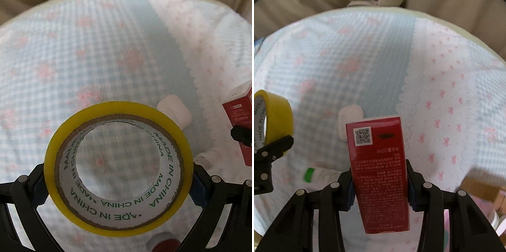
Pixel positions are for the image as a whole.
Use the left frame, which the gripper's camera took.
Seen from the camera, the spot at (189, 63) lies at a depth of 254 millimeters.
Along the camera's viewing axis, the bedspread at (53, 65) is 232 millimeters out.
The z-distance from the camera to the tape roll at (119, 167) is 204 millimeters.
